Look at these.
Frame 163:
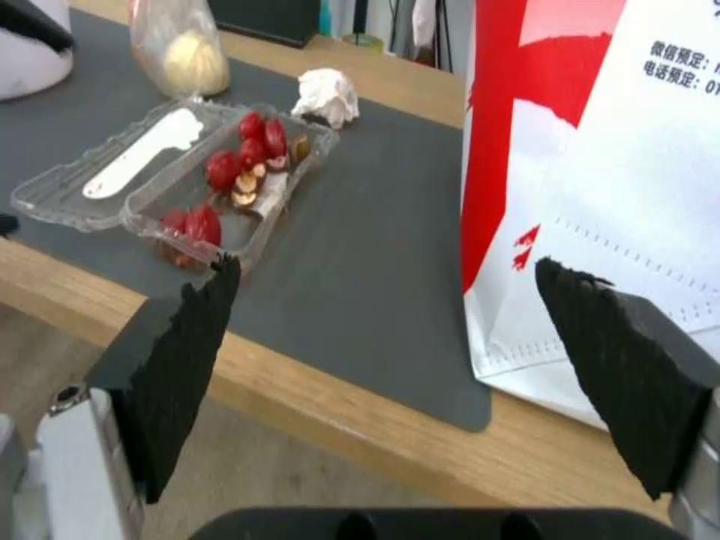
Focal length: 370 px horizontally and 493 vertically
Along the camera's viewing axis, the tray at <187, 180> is 31.8 centimeters out.
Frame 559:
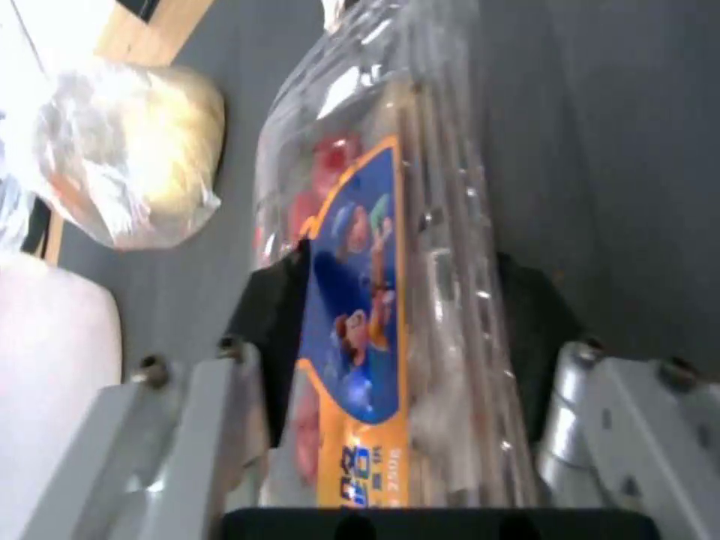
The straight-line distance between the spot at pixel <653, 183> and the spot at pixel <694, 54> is 2.9 centimeters.
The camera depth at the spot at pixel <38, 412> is 24.3 centimeters.
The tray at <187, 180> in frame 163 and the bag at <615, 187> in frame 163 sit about 31.1 centimeters from each other.
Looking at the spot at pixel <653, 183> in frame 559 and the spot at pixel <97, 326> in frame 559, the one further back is the spot at pixel <97, 326> in frame 559.
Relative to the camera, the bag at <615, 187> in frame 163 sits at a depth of 17.4 centimeters.
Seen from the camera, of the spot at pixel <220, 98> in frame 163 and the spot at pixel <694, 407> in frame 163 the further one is the spot at pixel <220, 98> in frame 163.
